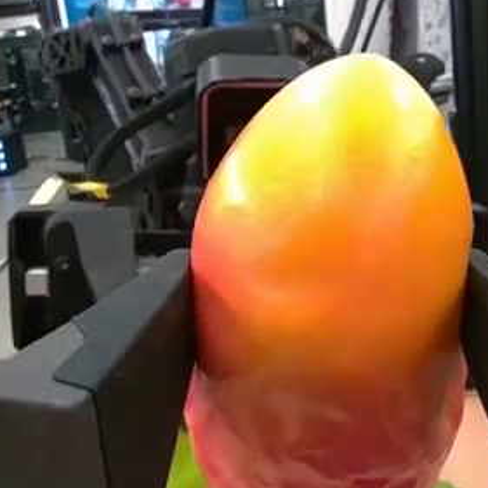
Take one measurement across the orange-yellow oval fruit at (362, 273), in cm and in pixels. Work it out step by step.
Physical span ≈ 4.5 cm
Edges: (193, 270), (463, 276)
Apparent span = √((463 − 193)² + (276 − 270)²) = 270 px
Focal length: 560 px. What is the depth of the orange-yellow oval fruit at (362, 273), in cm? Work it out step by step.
Distance from the camera = focal length × physical span ÷ apparent span = 560 × 4.5 ÷ 270 = 9.3 cm
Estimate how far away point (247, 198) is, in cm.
9.0
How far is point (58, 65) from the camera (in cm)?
49.4
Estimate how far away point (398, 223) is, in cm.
8.6
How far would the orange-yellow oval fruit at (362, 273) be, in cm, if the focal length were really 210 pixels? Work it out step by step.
Distance from the camera = focal length × physical span ÷ apparent span = 210 × 4.5 ÷ 270 = 3.5 cm
